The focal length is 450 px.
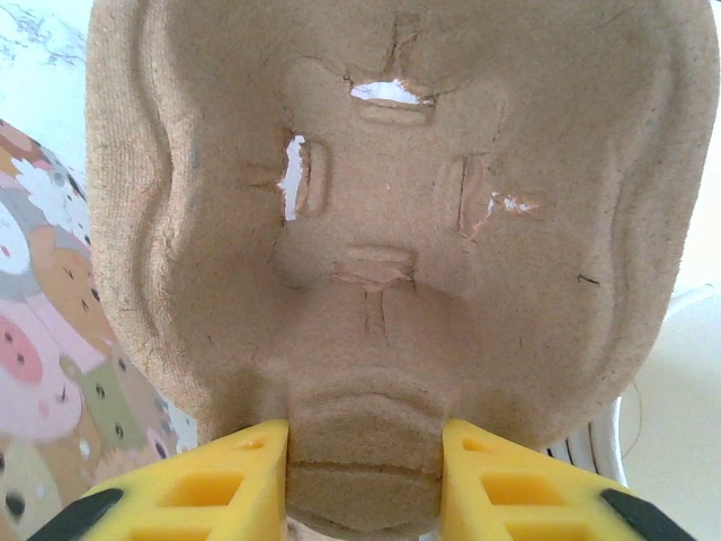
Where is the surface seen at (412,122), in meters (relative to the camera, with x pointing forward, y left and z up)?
(0.100, -0.012, 0.034)

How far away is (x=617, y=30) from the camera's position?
77 mm

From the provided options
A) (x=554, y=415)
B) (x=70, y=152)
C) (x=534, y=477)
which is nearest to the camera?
(x=534, y=477)

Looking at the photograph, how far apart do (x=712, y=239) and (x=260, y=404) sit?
311 mm

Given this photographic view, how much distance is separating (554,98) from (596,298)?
0.132 feet

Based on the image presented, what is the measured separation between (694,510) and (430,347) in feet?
1.035

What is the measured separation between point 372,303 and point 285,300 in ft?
0.068

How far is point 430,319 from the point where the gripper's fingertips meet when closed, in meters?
0.031

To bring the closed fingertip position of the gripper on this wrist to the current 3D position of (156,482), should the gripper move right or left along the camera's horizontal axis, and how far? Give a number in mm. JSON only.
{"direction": "left", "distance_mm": 31}

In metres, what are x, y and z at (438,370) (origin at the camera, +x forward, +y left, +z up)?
(0.090, -0.016, -0.019)

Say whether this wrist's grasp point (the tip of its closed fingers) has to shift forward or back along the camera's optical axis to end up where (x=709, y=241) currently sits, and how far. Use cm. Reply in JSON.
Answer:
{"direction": "forward", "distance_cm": 18.5}

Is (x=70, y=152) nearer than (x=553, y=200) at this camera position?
No

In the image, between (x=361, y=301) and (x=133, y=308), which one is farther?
(x=361, y=301)

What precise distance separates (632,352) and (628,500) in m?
0.034

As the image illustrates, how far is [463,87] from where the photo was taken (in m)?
0.095

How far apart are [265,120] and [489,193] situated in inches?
2.09

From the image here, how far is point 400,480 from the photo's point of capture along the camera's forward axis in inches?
3.27

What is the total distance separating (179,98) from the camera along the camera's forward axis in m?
0.075

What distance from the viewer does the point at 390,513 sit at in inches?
3.34

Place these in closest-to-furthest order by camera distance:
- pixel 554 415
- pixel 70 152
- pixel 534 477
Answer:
pixel 534 477, pixel 554 415, pixel 70 152

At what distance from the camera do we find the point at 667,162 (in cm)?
7.8

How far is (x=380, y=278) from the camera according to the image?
0.109 m

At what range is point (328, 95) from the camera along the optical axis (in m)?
0.097

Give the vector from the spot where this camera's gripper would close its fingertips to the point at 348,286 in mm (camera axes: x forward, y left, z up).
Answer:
(14, 3, 32)

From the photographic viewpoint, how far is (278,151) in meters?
0.099

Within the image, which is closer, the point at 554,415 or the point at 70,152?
the point at 554,415

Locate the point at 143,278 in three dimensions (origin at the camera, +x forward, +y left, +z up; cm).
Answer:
(7.9, 3.9, -0.1)
